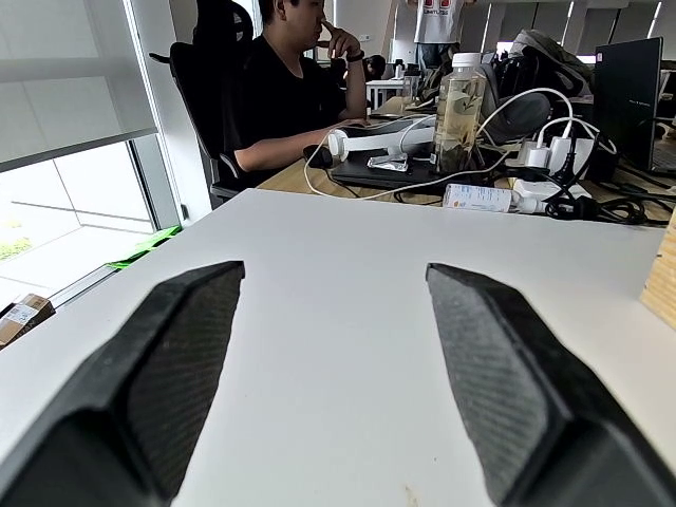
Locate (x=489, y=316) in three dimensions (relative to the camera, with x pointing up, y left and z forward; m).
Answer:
(-0.011, -0.030, 0.063)

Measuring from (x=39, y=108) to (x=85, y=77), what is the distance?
0.230m

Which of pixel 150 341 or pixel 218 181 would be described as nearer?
pixel 150 341

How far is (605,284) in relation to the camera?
1.029ft

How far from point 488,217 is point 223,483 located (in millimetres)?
437

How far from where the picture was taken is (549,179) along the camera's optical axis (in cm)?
48.8

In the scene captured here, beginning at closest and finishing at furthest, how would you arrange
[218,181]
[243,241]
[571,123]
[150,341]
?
[150,341] → [243,241] → [571,123] → [218,181]

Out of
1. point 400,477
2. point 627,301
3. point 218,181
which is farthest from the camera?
point 218,181

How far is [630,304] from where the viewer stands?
0.288m

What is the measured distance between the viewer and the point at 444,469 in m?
0.174

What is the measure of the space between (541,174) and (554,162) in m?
0.047

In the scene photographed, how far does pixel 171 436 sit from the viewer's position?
6.1cm

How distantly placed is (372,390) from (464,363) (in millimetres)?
156

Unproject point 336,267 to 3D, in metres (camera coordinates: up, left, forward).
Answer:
(-0.006, 0.000, 0.349)

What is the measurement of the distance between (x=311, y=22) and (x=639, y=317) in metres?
1.075

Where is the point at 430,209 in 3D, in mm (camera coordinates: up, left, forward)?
(79, -142, 481)

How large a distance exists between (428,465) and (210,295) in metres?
0.164

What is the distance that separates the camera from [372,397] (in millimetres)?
212

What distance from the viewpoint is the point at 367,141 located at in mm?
650

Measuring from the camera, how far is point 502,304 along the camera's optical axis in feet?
0.210

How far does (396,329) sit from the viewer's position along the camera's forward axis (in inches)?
10.51

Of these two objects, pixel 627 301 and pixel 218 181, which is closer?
pixel 627 301

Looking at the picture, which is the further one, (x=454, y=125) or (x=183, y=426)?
(x=454, y=125)
